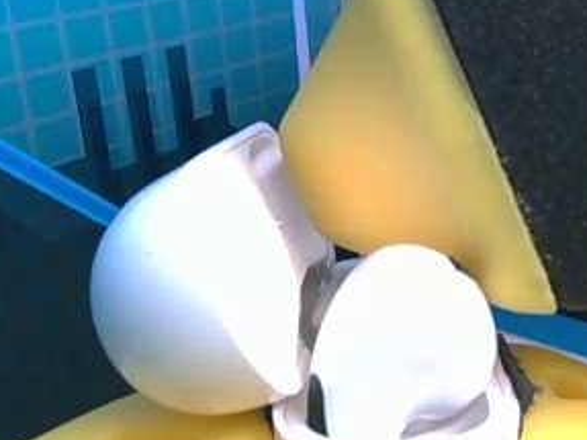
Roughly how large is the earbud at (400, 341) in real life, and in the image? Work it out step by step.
True size ≈ 1.6 cm
Edges: (311, 364), (492, 319)
Apparent size = √((492 - 311)² + (364 - 319)²) = 187 px
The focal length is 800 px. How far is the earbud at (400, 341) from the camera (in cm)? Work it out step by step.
Distance from the camera = focal length × true size / apparent size = 800 × 1.6 / 187 = 6.8 cm
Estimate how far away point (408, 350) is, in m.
0.069
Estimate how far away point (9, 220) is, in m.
0.560
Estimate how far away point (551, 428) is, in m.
0.073
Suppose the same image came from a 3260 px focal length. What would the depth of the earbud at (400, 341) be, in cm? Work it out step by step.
Distance from the camera = focal length × true size / apparent size = 3260 × 1.6 / 187 = 27.9 cm
